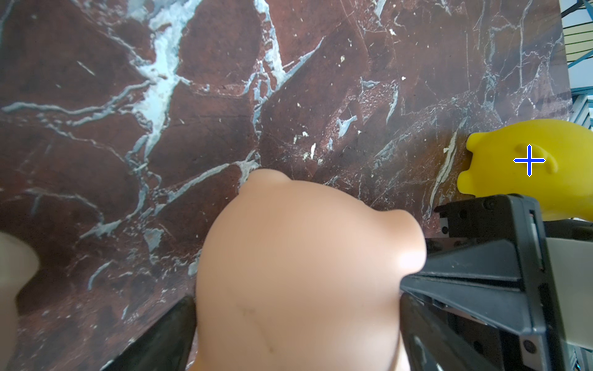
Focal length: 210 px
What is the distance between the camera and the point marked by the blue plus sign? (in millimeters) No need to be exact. 192
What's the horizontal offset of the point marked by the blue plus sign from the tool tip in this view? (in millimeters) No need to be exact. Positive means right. 216
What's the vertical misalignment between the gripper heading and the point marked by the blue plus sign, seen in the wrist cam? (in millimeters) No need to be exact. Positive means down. -20
